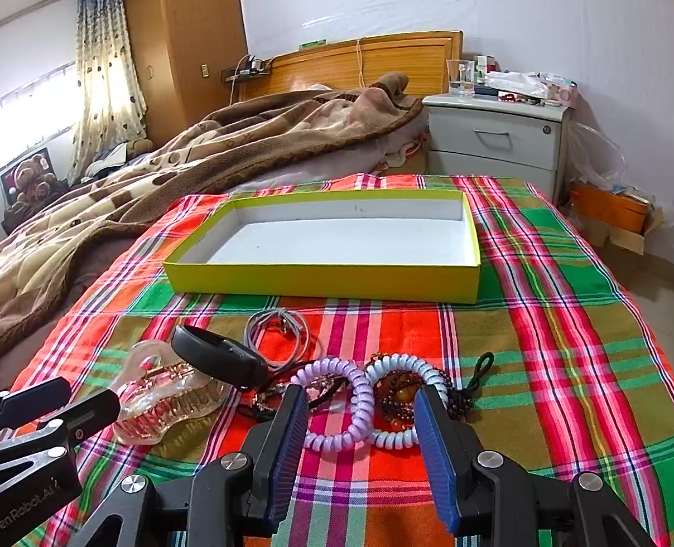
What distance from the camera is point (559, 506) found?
0.175 ft

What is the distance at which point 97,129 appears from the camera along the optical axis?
1926 millimetres

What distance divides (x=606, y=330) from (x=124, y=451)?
0.346 meters

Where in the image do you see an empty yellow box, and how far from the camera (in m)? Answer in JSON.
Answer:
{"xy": [322, 280], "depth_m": 0.260}

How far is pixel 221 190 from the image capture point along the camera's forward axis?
2.131 ft

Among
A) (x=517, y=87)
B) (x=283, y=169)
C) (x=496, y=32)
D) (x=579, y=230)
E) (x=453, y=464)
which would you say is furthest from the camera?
(x=496, y=32)

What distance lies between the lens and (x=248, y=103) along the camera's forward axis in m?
1.411

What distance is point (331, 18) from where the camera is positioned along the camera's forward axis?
1.446 metres

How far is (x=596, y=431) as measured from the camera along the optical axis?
5.34 inches

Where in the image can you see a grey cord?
(280, 330)

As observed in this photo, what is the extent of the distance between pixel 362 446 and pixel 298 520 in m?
0.052

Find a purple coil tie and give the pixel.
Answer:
(339,408)

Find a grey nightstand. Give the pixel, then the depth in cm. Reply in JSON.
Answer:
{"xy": [494, 141], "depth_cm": 82.4}

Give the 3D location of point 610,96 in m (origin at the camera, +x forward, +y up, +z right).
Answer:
(0.823, 0.683, 0.959)

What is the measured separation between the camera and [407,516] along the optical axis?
0.124 metres

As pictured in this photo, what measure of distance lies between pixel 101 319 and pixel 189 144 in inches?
47.84

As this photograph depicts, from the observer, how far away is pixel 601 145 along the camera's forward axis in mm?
851

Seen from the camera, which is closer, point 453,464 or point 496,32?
point 453,464

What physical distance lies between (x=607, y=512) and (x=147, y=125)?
9.480 ft

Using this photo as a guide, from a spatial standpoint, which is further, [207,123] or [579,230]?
[207,123]

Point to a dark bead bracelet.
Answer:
(399, 395)

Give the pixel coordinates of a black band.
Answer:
(219, 353)

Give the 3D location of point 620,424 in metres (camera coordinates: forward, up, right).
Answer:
(0.133, -0.083, 0.164)
